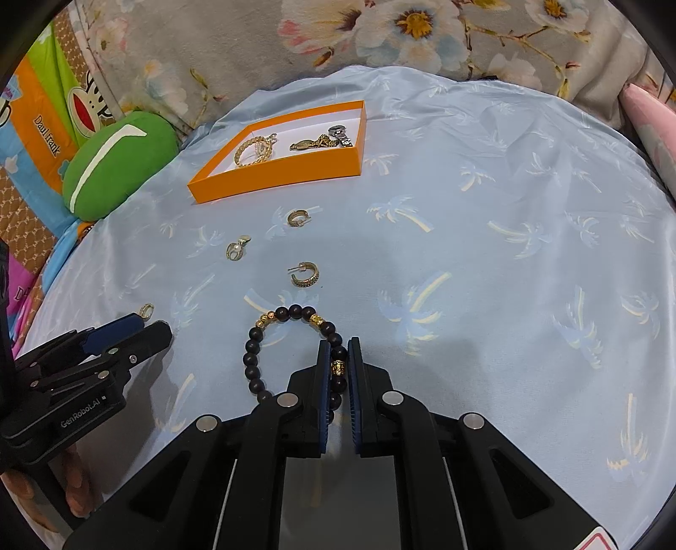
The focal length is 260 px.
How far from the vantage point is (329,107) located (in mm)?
351

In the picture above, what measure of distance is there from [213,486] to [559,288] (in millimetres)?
191

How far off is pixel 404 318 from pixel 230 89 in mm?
620

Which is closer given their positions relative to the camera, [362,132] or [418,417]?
[418,417]

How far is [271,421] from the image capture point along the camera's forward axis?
0.209 feet

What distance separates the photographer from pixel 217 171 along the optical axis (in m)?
0.316

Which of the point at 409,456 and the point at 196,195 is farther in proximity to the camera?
the point at 196,195

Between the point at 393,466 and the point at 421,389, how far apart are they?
0.124ft

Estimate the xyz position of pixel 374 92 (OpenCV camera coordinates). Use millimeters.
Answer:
(59, -323, 352)

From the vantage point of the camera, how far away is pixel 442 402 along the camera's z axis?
10.2cm

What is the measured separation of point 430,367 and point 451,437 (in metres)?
0.054

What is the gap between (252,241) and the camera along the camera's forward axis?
8.10 inches

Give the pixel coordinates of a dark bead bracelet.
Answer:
(253, 360)

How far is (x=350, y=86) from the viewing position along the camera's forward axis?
0.373m

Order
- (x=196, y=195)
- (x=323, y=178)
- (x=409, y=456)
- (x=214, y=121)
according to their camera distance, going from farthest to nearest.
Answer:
(x=214, y=121), (x=196, y=195), (x=323, y=178), (x=409, y=456)

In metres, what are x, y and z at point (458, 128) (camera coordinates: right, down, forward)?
(0.157, -0.206, 0.276)

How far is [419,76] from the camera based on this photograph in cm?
33.3

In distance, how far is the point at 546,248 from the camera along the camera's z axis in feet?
0.457
